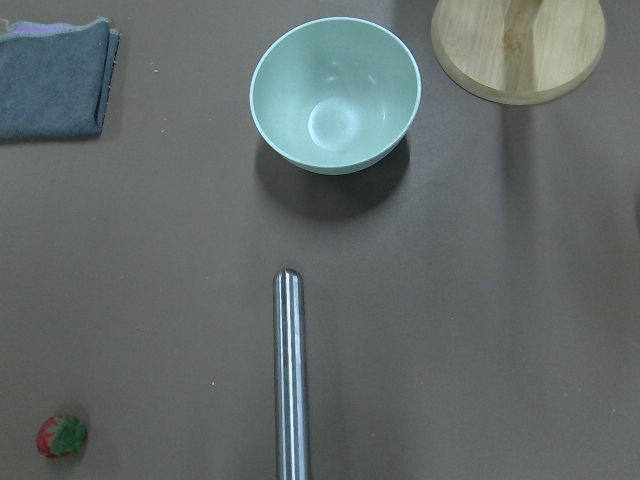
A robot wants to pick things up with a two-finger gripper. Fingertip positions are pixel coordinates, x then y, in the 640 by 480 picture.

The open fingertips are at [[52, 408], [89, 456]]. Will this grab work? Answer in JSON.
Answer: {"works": true}

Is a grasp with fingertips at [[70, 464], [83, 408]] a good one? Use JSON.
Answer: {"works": true}

